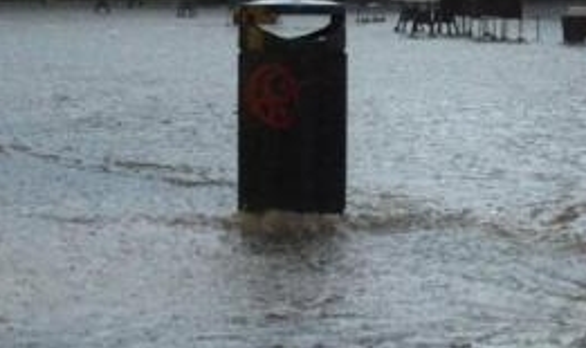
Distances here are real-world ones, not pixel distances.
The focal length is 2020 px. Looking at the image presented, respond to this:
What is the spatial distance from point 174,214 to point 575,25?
20.3 m

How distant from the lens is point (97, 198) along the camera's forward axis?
451 inches

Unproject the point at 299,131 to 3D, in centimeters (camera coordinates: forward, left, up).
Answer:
(1028, -3, 22)

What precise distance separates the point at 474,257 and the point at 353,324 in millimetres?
1758

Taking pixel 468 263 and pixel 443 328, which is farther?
pixel 468 263

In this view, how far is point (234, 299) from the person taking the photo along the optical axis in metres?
8.13

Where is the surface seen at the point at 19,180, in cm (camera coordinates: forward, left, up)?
(1241, 166, -4)

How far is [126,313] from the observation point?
7.85 meters

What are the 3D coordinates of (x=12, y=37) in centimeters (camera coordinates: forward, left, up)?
(3494, 479, 235)

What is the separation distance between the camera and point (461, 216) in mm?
10575

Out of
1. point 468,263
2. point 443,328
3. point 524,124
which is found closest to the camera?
point 443,328

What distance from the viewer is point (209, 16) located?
47.4m

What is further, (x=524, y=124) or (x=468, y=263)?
(x=524, y=124)

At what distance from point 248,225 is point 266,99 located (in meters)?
0.64

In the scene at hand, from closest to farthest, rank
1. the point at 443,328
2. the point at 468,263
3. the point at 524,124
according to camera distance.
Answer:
1. the point at 443,328
2. the point at 468,263
3. the point at 524,124

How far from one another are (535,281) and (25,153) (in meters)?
6.24

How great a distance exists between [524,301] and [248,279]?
126cm

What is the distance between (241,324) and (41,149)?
7.00 metres

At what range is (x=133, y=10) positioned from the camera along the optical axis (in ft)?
173

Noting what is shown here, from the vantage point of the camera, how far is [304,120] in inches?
404

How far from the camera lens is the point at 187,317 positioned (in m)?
7.75

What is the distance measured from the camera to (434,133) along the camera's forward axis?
15.5 meters

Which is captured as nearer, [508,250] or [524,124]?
[508,250]
